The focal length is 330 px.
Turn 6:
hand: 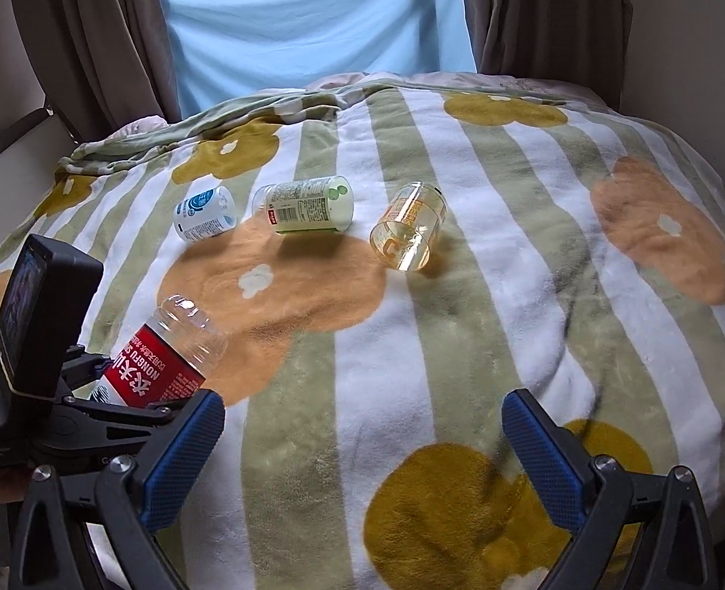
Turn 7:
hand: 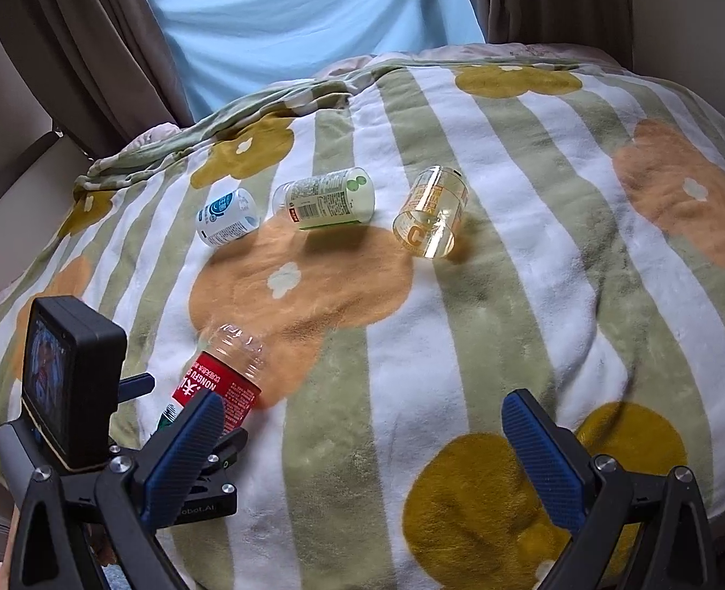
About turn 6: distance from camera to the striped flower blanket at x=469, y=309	27.5 centimetres
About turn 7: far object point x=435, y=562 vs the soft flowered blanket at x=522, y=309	the soft flowered blanket at x=522, y=309
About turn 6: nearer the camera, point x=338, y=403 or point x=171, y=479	point x=171, y=479
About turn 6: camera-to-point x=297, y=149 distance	54.1 centimetres
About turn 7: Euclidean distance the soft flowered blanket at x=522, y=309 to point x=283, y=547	27.0 centimetres
